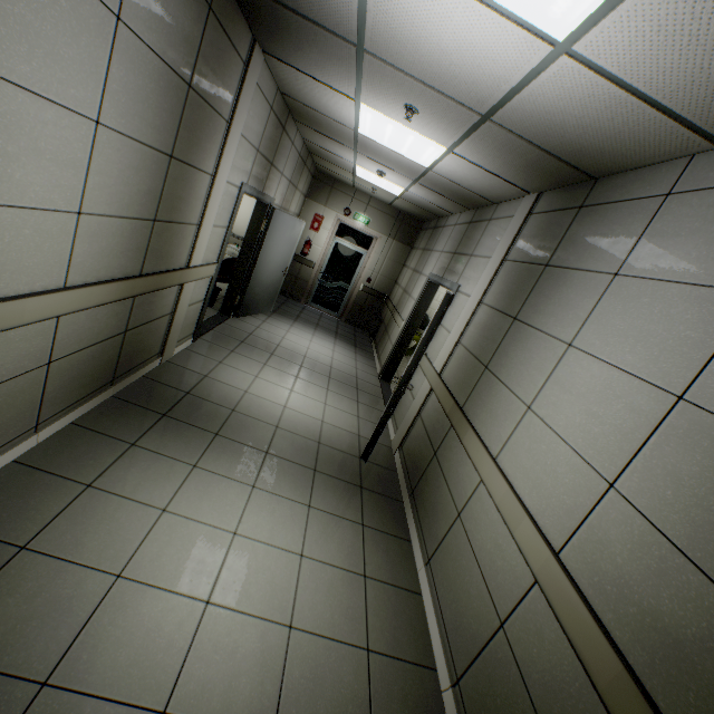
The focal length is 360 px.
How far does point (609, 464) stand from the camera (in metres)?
1.71

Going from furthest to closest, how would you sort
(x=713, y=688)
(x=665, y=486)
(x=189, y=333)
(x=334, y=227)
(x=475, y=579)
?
(x=334, y=227) > (x=189, y=333) > (x=475, y=579) > (x=665, y=486) > (x=713, y=688)

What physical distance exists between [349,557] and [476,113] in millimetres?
3454

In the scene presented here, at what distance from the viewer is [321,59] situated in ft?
9.50

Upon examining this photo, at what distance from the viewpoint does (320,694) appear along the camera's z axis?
6.09ft

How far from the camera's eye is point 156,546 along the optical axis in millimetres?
2188

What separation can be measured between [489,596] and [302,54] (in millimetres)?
4192

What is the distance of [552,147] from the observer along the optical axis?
2.57 metres

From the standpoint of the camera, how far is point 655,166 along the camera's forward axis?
2217 mm

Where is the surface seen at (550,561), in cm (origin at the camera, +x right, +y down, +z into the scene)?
(95, 101, 175)

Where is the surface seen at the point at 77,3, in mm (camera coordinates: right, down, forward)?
(-1195, -1510, 1526)

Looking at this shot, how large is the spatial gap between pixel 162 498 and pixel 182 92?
2.82 m

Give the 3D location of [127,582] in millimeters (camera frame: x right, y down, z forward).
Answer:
(-1247, 1229, 1941)

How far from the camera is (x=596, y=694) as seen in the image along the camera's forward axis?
54.6 inches

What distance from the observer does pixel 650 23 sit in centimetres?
135

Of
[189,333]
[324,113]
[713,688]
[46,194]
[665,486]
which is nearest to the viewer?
[713,688]

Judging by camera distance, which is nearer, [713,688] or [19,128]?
[713,688]

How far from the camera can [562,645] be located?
1.58 m

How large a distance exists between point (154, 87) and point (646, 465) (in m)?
3.34

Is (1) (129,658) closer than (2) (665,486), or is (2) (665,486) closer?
(2) (665,486)

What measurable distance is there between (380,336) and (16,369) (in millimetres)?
7035

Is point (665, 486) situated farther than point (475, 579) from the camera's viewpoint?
No

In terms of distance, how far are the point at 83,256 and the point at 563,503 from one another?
10.2 ft
